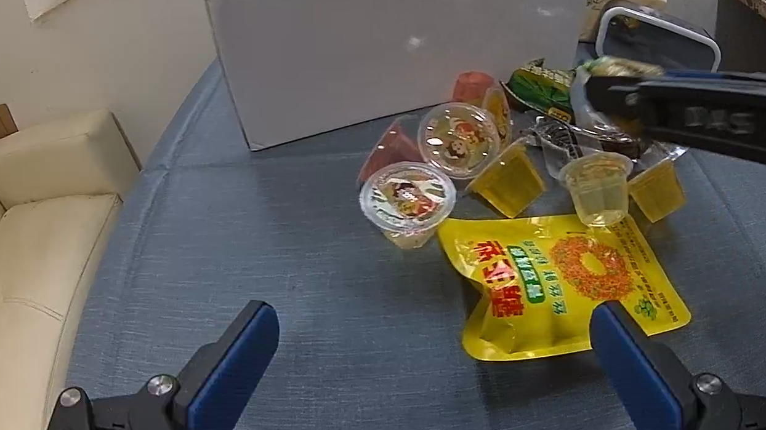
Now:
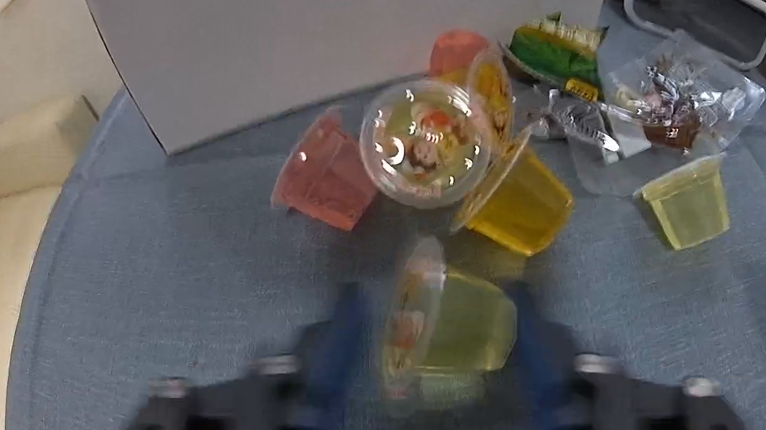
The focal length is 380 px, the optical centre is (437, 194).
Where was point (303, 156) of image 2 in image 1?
[381, 148]
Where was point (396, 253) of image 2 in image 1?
hidden
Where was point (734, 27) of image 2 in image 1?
[688, 59]
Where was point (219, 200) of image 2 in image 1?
[304, 182]
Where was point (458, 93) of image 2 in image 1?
[477, 111]
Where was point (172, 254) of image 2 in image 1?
[268, 217]
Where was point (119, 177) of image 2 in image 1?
[205, 166]
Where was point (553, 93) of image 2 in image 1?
[539, 118]
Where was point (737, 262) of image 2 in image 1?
[674, 225]
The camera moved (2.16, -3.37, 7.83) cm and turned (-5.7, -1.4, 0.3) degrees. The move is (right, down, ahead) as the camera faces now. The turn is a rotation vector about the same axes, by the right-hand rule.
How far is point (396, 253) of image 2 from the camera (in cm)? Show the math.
Same point in image 1: hidden, so can't triangulate
Estimated depth ~ 14.3 cm
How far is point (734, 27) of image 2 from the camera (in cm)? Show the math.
Same point in image 1: (688, 59)
Lens distortion: too large to triangulate
Estimated depth ~ 21.7 cm
